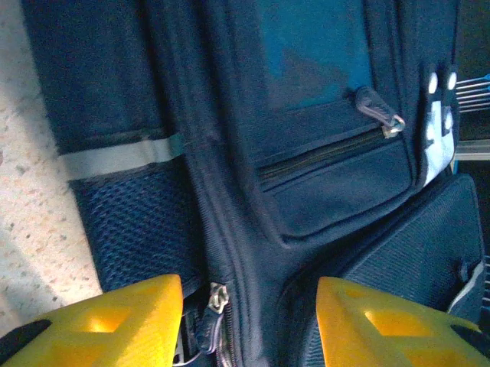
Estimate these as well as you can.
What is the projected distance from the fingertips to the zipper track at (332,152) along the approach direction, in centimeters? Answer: 7.9 cm
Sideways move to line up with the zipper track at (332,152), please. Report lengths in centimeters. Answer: 4.3 cm right
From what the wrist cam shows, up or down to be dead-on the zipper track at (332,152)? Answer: Up
